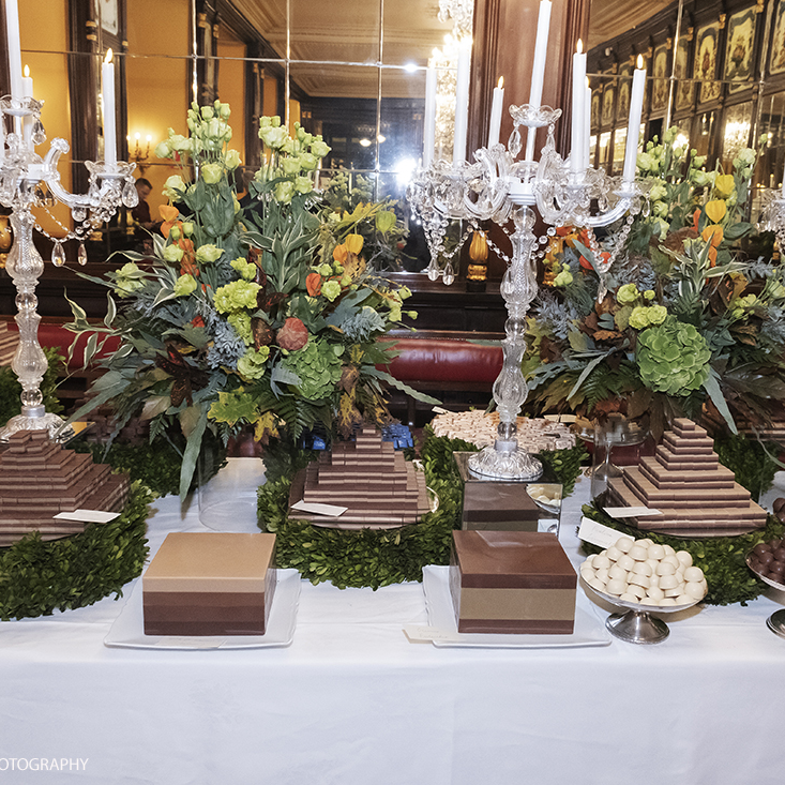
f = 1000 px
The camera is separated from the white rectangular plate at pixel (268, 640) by 1.65m.
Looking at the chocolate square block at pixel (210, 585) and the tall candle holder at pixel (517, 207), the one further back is the tall candle holder.
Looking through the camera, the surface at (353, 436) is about 1.95m away.
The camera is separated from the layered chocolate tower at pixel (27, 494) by 1.74m.
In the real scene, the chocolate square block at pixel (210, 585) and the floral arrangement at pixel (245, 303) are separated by 0.54m, point to point.
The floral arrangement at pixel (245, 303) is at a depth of 1.88m.
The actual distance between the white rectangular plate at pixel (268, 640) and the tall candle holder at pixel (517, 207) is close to 0.94m.
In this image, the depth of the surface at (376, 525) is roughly 1.89m.
